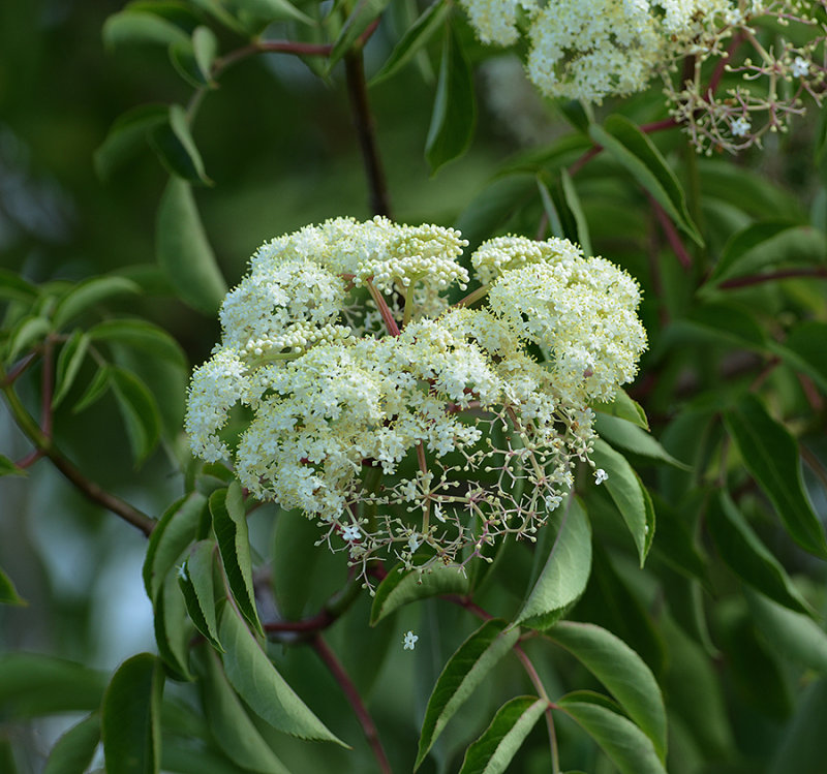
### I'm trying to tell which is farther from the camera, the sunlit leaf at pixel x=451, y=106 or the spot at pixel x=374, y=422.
The sunlit leaf at pixel x=451, y=106, I'd say.

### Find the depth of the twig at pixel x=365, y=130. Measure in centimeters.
The camera is 75.2 centimeters from the twig at pixel x=365, y=130.

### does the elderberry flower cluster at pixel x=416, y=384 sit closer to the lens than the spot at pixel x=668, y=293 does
Yes.

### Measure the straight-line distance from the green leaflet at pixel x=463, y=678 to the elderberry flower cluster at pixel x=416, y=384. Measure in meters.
I'd say 0.108 meters.

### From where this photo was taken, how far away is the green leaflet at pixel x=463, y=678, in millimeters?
Close to 549 millimeters.

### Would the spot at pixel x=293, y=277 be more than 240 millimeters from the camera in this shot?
Yes.

